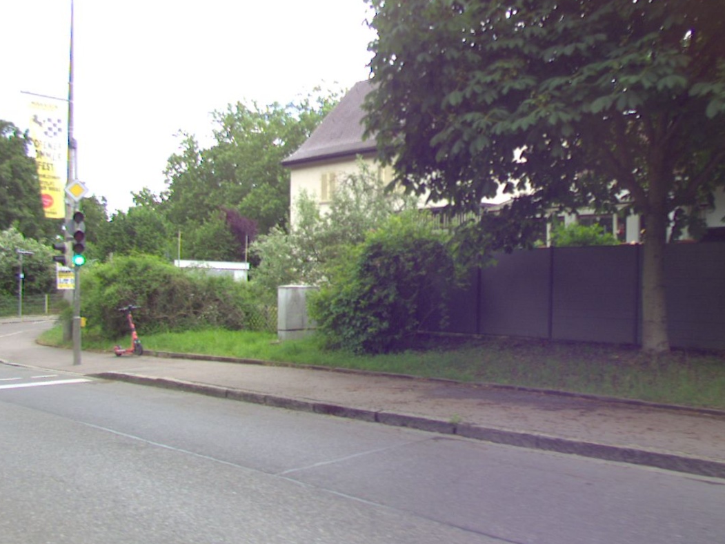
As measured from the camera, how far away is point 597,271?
13.1 m

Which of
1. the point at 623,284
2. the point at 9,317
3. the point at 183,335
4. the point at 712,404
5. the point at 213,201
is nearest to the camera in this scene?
the point at 712,404

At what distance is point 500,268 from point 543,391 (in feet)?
17.7

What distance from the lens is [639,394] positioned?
872 cm

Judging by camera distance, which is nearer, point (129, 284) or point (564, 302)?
point (564, 302)

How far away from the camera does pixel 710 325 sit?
11.5 m

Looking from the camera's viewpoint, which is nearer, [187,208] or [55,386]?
[55,386]

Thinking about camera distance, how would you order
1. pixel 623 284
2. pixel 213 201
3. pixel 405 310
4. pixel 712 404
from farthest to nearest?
1. pixel 213 201
2. pixel 405 310
3. pixel 623 284
4. pixel 712 404

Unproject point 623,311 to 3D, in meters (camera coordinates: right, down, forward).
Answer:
(4.97, 0.71, 12.65)

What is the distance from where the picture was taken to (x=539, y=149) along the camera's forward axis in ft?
29.5

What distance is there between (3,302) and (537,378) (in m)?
36.2

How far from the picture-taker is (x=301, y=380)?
1170 cm

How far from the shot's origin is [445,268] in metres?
13.7

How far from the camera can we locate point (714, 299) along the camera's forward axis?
450 inches

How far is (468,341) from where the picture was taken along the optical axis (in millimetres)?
14906

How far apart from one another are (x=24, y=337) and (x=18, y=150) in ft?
101

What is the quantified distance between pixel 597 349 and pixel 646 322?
42.5 inches

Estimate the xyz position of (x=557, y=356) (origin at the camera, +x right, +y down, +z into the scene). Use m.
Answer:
(3.38, 1.42, 11.62)

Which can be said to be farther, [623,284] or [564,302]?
[564,302]

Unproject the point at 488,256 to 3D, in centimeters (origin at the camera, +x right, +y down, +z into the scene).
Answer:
(234, -27, 1249)

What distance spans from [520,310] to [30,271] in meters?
33.4

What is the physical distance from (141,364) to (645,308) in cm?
1139

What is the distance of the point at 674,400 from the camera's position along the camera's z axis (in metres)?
8.30
